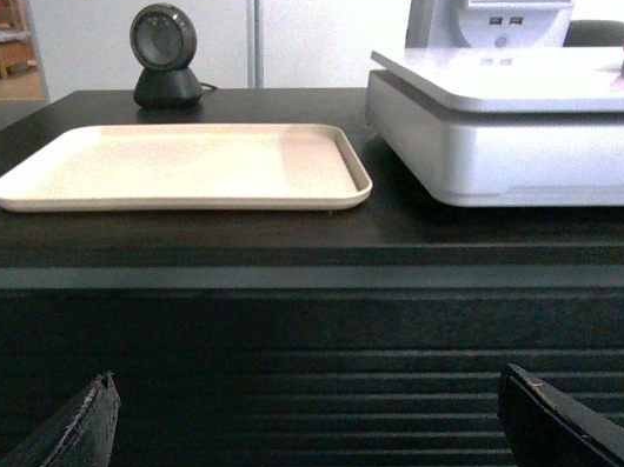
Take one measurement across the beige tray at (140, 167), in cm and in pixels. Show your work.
Real span ≈ 31.0 cm
Edges: (12, 169), (362, 166)
Span in the image = sqrt((362 - 12)^2 + (169 - 166)^2) = 350 px
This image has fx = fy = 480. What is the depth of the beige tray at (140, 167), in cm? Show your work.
Depth = focal length * real span / span in the image = 480 * 31.0 / 350 = 42.5 cm
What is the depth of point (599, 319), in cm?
33.4
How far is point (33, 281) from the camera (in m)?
0.337
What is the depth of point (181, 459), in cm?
39.9
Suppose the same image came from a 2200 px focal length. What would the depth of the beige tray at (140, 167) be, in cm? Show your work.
Depth = focal length * real span / span in the image = 2200 * 31.0 / 350 = 194.9 cm
